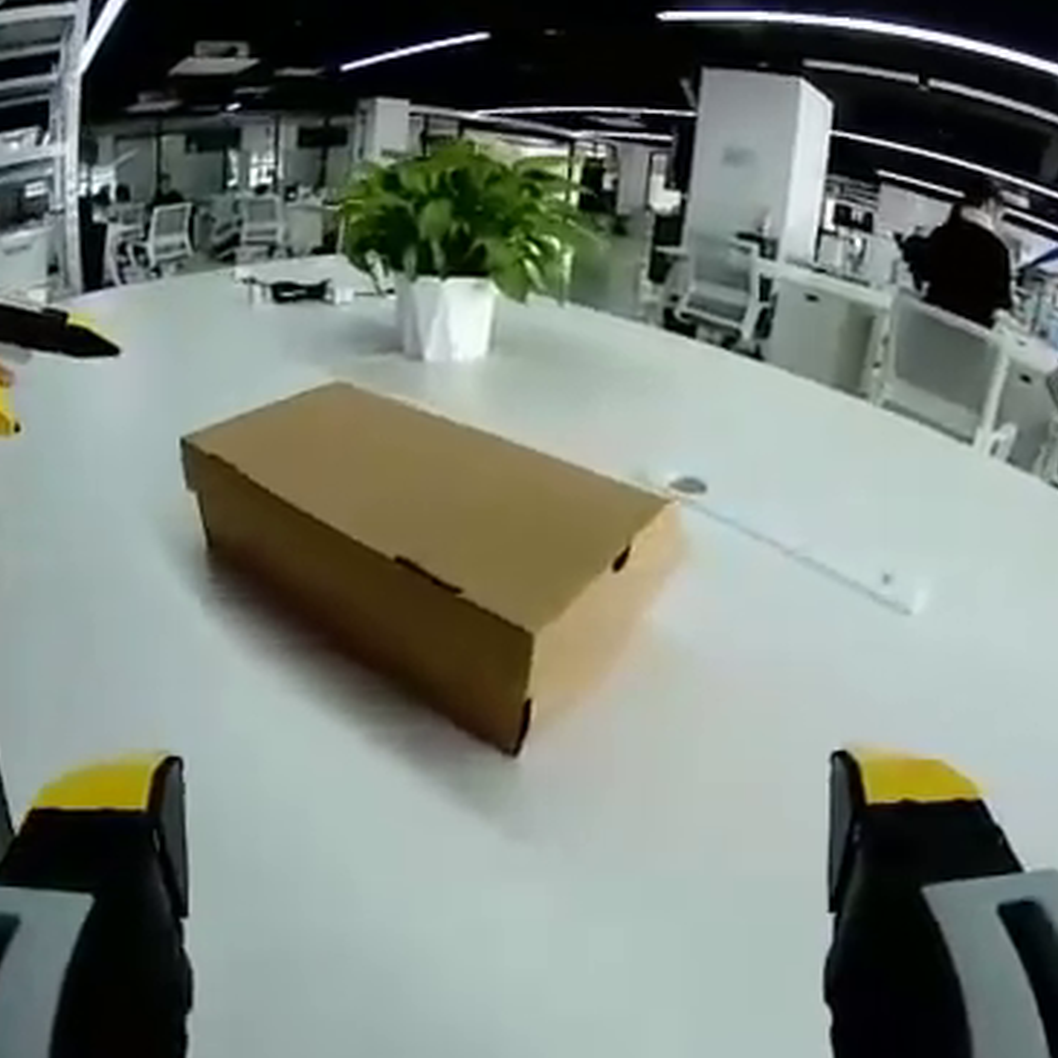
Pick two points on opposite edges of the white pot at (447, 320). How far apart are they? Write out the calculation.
True size ~ 13.9 cm
Edges: (398, 320), (494, 320)
Size in the image = 494 - 398 = 96 px
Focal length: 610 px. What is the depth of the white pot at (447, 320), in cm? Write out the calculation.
Depth = focal length * true size / size in the image = 610 * 13.9 / 96 = 88.3 cm
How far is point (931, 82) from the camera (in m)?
3.136
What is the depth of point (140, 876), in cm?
6.3
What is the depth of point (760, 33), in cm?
365.6
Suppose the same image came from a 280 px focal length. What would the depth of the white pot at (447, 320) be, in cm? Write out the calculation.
Depth = focal length * true size / size in the image = 280 * 13.9 / 96 = 40.5 cm
